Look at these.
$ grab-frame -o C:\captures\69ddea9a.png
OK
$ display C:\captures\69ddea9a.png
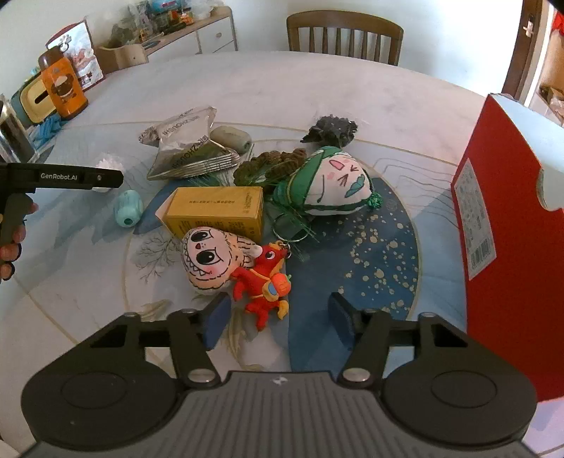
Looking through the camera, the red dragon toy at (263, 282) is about 160 mm away.
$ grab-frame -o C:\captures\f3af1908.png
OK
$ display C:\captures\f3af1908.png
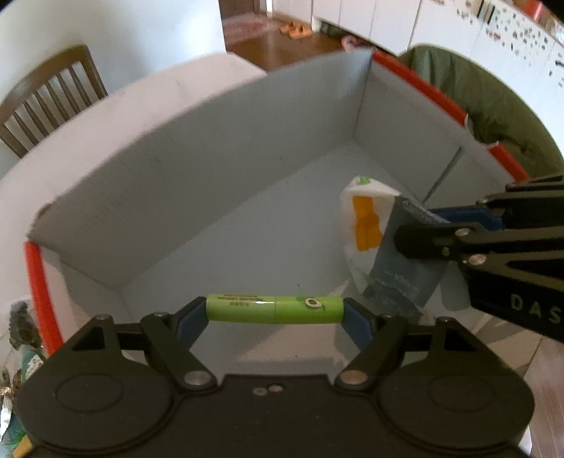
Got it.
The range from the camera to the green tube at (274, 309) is 146 mm.
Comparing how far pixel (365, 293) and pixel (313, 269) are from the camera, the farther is pixel (313, 269).
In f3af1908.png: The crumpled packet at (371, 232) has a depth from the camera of 149 mm.
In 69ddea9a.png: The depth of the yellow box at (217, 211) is 181 mm.
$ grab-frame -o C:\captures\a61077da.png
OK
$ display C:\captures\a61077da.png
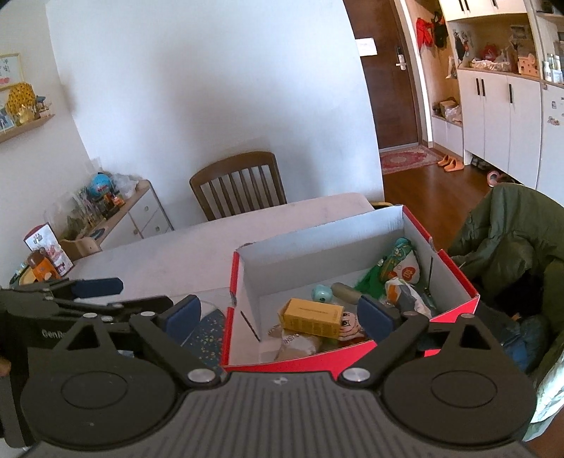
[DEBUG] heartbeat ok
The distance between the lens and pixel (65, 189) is 1056 mm.
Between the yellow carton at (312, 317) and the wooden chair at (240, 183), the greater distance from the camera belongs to the wooden chair.
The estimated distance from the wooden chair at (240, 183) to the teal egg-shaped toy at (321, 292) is 1055 mm.
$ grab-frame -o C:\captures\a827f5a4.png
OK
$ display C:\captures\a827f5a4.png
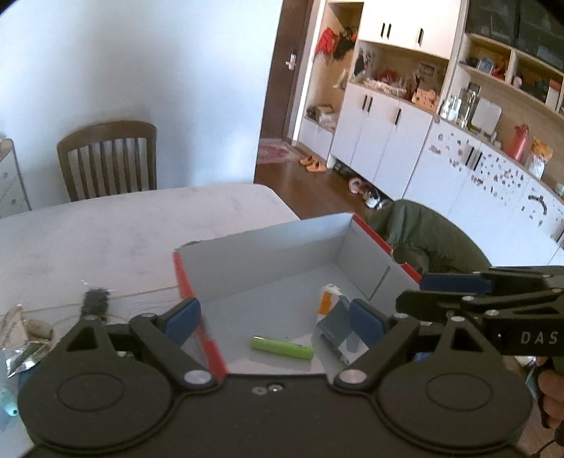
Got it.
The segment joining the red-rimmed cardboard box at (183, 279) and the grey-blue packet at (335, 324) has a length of 199 mm.
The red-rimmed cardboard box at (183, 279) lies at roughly 258 mm from the camera.
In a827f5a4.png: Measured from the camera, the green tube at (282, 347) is 309 mm away.
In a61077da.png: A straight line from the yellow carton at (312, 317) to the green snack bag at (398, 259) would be 159 mm long.
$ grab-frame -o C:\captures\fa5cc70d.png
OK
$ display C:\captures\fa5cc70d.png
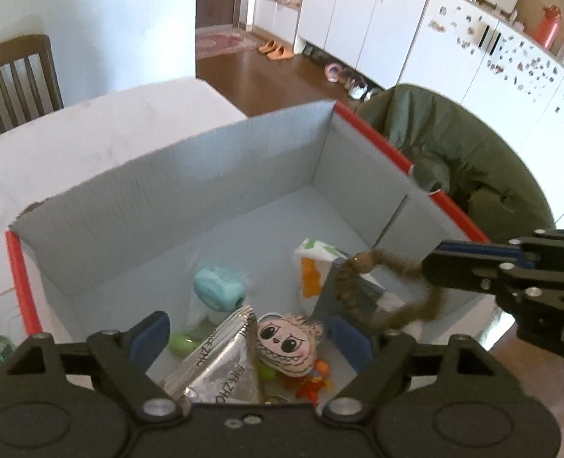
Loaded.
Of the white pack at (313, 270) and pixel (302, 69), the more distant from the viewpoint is pixel (302, 69).
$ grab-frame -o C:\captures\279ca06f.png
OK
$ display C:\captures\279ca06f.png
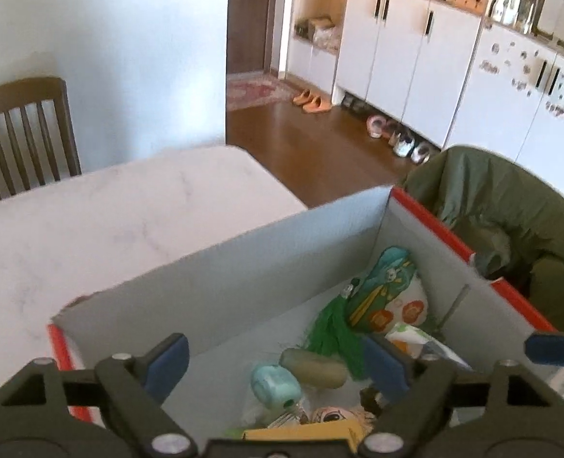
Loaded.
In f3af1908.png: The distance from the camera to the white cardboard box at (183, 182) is 164 mm.
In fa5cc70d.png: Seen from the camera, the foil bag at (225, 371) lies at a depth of 174 mm.
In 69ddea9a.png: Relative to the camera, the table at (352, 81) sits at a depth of 355 mm.
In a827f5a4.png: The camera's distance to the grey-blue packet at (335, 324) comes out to 327 mm.
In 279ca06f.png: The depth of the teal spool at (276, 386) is 214 mm.
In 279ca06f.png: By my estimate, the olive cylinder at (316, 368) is 244 mm from the camera.
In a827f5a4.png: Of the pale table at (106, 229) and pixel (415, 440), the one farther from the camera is the pale table at (106, 229).
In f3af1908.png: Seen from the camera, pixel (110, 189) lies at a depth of 125 mm.
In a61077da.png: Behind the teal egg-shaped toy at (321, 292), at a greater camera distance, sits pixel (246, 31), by 612 mm.
